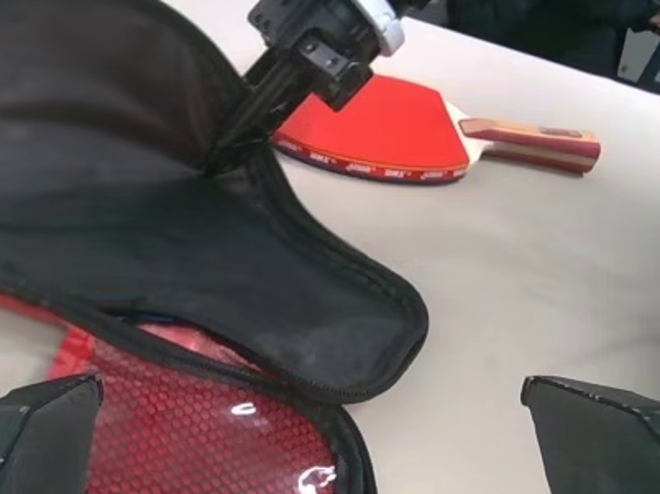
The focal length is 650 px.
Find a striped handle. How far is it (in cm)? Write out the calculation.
Position in the image: (567, 150)
Endpoints: (464, 135), (599, 155)
Apparent size = sqrt((599 - 464)^2 + (155 - 135)^2) = 136 px
True size ≈ 9.1 cm
Distance from the camera = focal length * true size / apparent size = 650 * 9.1 / 136 = 43.5 cm
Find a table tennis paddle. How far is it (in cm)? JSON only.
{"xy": [399, 132], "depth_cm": 42.8}
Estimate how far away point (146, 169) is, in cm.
32.7
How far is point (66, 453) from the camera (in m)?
0.086
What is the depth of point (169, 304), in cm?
26.1
